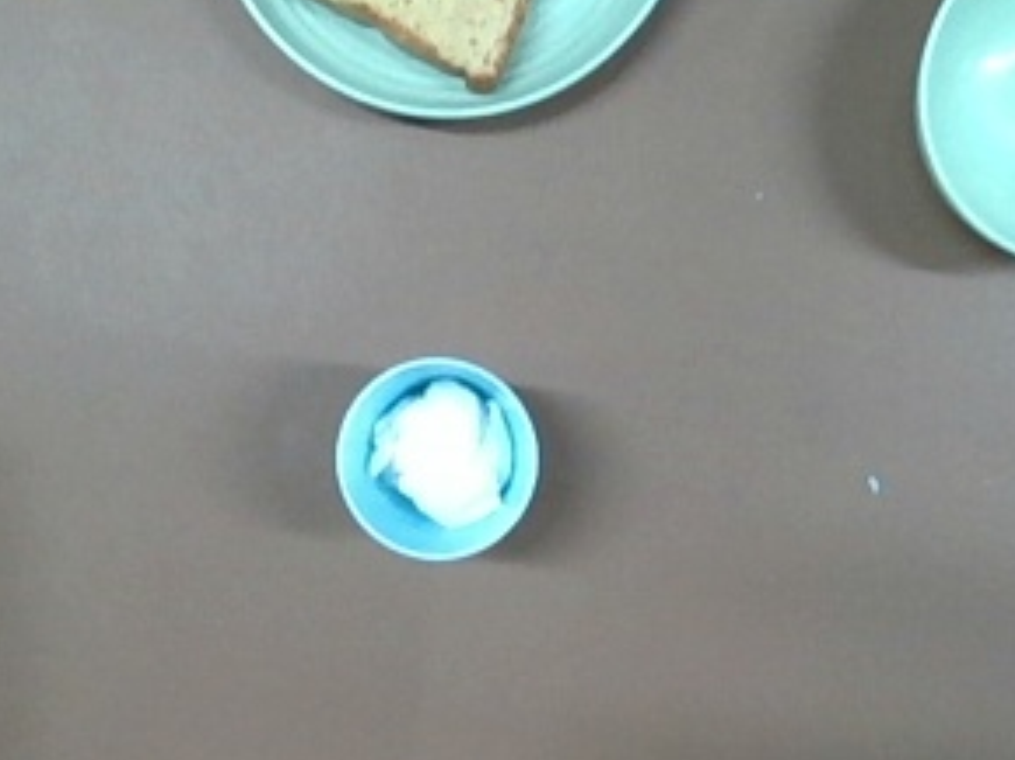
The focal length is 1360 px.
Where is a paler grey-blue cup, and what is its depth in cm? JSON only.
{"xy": [435, 457], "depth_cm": 55.6}
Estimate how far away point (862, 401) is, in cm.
58.3
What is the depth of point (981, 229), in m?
0.53
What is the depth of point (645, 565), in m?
0.60
